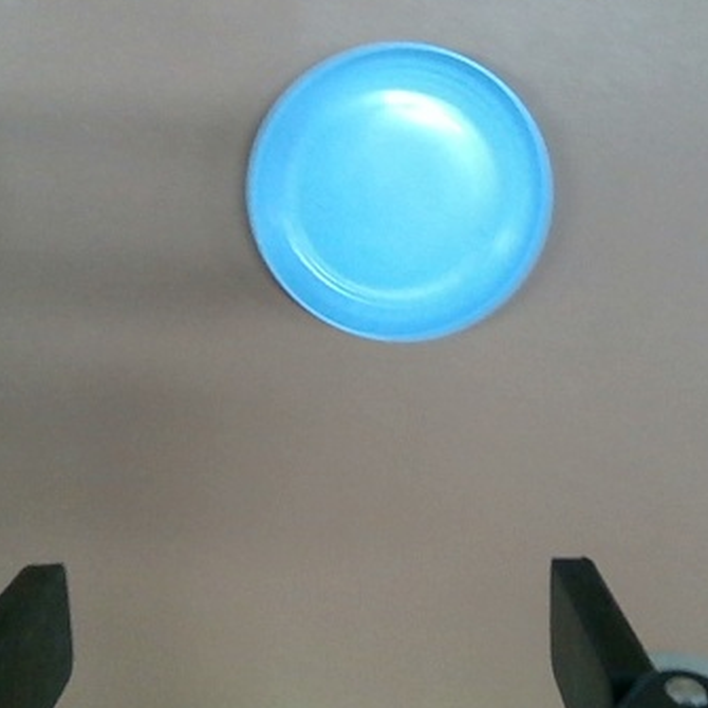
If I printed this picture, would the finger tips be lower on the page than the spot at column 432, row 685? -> no
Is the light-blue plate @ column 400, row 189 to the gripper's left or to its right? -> right
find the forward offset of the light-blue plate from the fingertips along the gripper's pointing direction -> approx. 39.4 centimetres
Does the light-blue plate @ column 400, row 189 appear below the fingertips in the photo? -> no
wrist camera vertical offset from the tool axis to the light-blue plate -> 7.3 centimetres up
